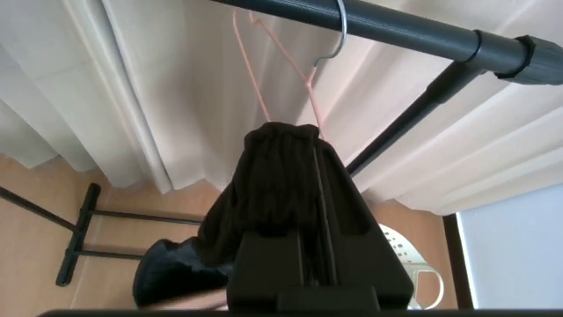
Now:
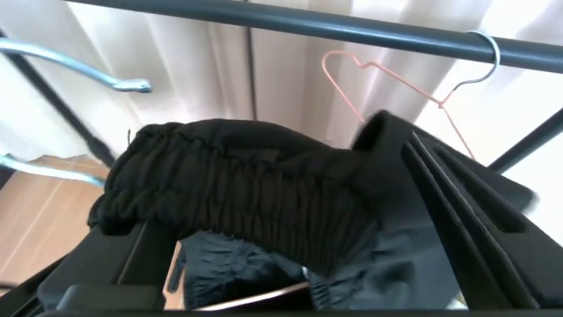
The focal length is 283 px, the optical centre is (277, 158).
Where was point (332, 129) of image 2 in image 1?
[233, 98]
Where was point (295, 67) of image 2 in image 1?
[179, 24]
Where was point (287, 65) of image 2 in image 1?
[168, 21]
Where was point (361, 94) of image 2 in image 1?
[258, 63]
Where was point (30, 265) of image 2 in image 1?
out of view
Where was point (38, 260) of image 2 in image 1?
out of view
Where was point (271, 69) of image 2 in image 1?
[146, 24]
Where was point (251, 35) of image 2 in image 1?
out of view
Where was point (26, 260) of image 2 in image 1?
out of view
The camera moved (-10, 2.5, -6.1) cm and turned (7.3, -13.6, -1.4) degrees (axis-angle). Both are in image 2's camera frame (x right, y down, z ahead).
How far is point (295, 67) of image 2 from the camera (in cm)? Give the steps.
Match in image 1: (179, 24)
Lens distortion: small
With the camera's turn undone = (179, 24) rotated by (-7.3, 13.6, 1.4) degrees = (255, 70)
Shift in x = 255 − 295 = -40 px
Pixels from centre = 255 − 277 = -22 px
Depth = (focal length × move right − pixels from centre × move ahead) / shift = (283 × (-10) − (-22) × (-6.1)) / (-40) = (-2830 − 134.2) / (-40) = -2964.2 / (-40) = 74.1 cm
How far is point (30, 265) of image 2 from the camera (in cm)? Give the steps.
Match in image 1: out of view, so can't triangulate
Depth by eye ≈ 125.2 cm
